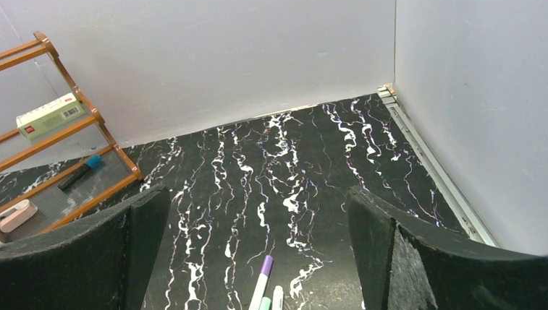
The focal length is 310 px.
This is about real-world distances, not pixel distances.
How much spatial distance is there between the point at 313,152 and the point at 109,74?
0.494 metres

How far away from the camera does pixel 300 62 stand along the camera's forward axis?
0.718 metres

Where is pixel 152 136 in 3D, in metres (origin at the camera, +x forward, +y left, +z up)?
(0.798, 0.310, 0.048)

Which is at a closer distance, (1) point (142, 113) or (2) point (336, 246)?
(2) point (336, 246)

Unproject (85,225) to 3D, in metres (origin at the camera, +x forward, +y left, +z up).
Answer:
(0.094, 0.057, -0.021)

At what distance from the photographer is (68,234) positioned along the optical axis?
8.6 cm

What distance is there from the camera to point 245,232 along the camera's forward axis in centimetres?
51.3

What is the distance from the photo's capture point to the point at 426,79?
0.565m

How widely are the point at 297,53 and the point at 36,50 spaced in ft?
1.622

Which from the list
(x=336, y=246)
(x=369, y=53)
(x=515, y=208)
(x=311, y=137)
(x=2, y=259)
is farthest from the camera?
(x=369, y=53)

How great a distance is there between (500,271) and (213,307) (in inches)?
17.21

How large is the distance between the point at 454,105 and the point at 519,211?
178 millimetres

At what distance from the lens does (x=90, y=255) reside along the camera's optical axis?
8.5cm

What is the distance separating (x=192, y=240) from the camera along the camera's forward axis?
521 millimetres

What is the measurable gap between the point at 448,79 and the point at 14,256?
549 mm

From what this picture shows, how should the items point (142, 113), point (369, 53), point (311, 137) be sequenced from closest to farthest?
1. point (311, 137)
2. point (369, 53)
3. point (142, 113)

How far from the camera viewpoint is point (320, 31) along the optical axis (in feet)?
2.226

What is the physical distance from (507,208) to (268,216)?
1.093 feet

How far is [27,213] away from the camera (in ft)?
2.046

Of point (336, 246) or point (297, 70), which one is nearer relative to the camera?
point (336, 246)

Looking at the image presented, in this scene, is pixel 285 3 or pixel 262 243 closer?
pixel 262 243

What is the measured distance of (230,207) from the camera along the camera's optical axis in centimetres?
56.1

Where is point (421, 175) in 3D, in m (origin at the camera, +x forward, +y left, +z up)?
(0.524, -0.247, -0.034)
